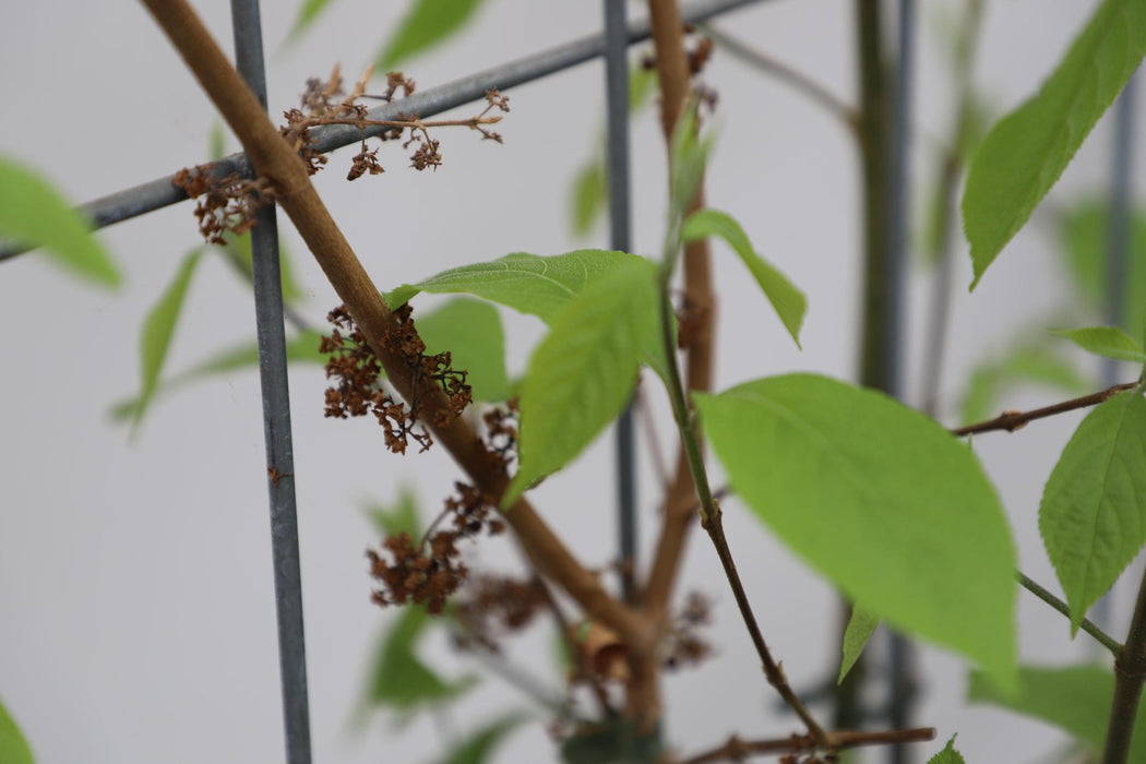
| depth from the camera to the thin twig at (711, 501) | 10.7 in |
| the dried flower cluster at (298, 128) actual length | 2.4 in |
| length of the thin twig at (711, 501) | 3.8 in |
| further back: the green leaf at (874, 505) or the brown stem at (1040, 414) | the brown stem |
